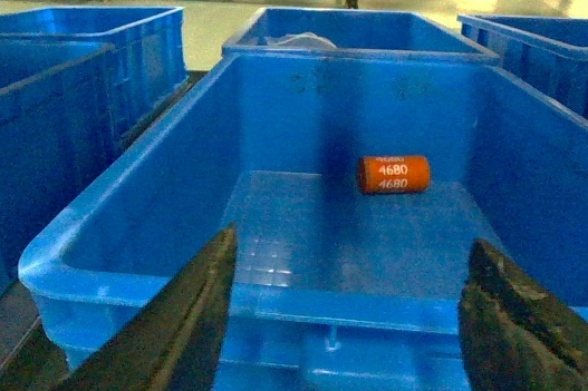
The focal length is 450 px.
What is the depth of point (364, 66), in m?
0.534
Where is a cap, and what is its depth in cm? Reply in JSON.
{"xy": [393, 175], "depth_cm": 52.7}
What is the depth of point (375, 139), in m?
0.564
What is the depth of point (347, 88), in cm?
54.4
